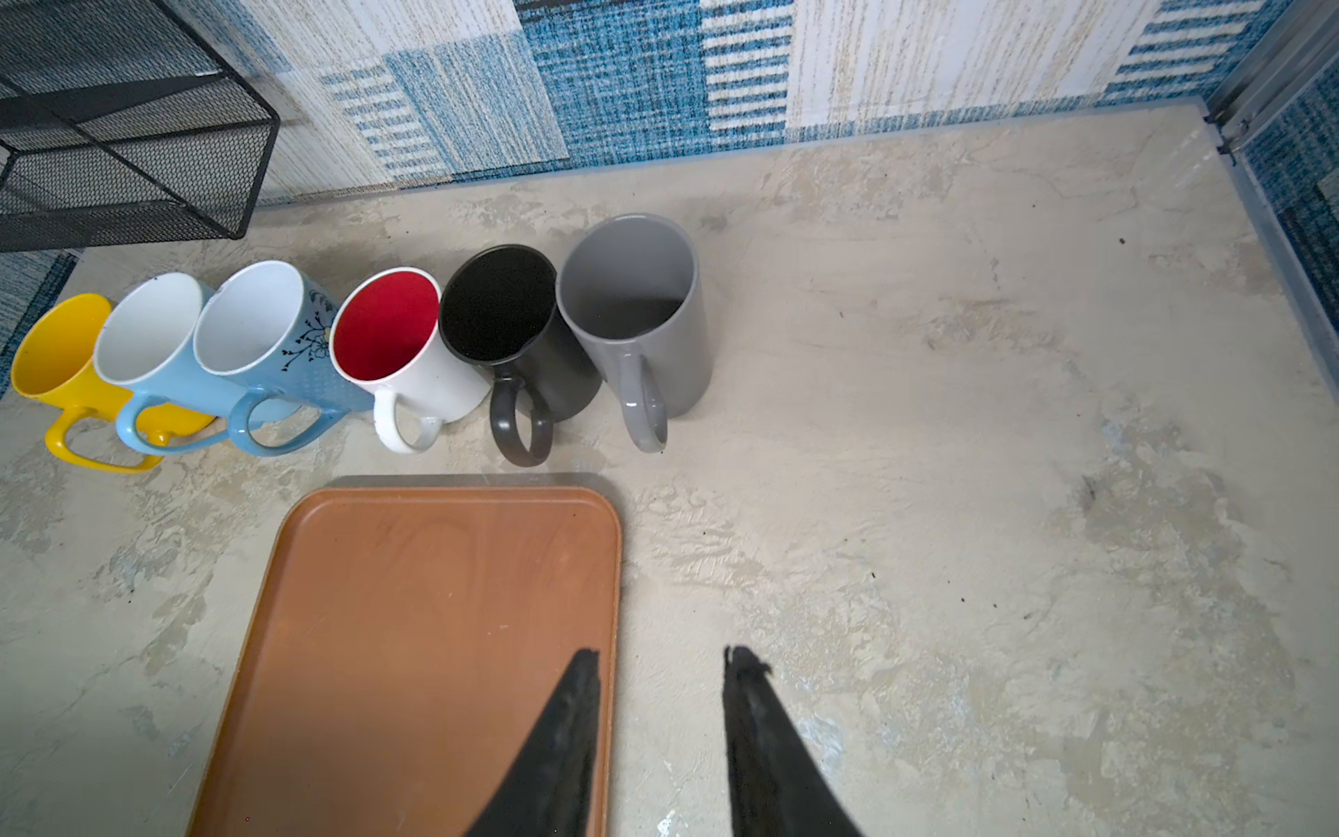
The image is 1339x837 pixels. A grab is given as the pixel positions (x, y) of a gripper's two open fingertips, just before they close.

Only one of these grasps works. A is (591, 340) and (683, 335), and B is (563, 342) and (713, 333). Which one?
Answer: B

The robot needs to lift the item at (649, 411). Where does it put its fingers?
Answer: [[572, 348], [711, 286]]

